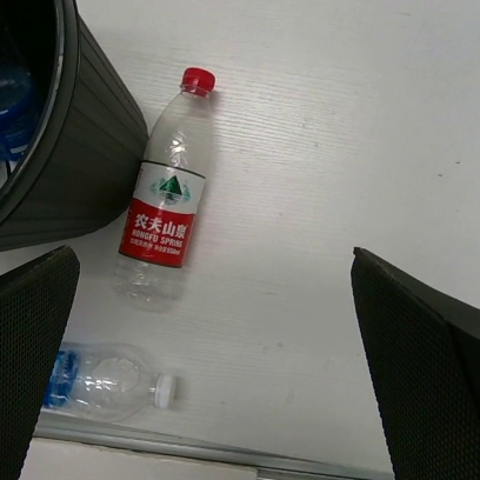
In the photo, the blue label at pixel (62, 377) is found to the left of the gripper.
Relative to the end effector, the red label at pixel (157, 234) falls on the left.
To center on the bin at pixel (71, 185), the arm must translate left.
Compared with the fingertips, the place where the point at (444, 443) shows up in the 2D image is lower.
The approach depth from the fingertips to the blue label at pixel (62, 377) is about 6.5 cm.
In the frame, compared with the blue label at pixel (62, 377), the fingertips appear higher.
